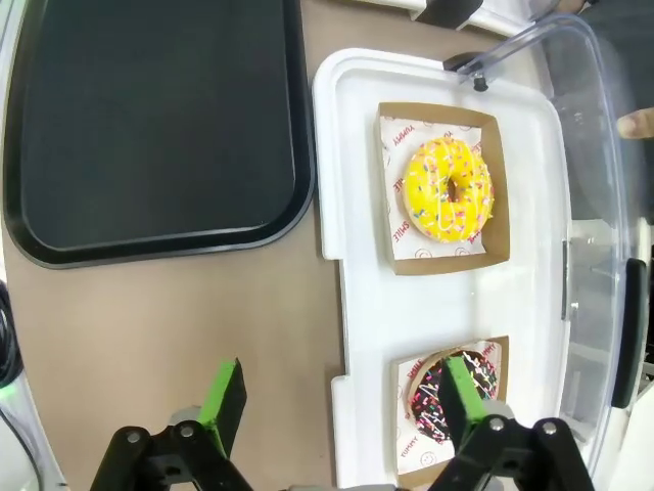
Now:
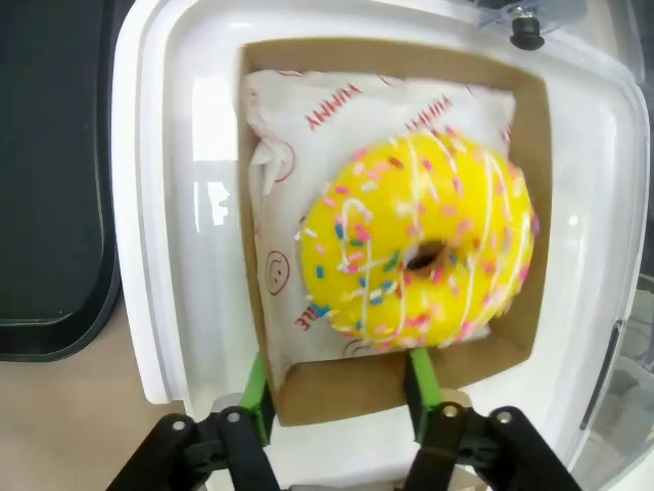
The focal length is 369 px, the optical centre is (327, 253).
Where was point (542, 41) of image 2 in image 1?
[487, 87]
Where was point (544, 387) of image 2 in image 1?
[527, 285]
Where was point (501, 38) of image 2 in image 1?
[469, 88]
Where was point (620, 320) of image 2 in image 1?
[565, 240]
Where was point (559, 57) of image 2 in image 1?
[500, 94]
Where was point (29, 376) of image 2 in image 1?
[223, 271]
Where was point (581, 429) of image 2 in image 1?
[562, 319]
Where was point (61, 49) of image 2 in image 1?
[264, 83]
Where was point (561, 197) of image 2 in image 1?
[511, 167]
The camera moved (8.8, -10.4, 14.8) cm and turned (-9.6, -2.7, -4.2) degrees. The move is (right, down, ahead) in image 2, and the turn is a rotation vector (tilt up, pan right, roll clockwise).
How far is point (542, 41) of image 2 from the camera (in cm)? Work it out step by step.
Same point in image 1: (487, 87)
Lens distortion: too large to triangulate
Estimated depth ≈ 11.0 cm
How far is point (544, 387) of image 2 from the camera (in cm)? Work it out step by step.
Same point in image 1: (527, 285)
Lens distortion: too large to triangulate
Estimated depth ≈ 21.8 cm
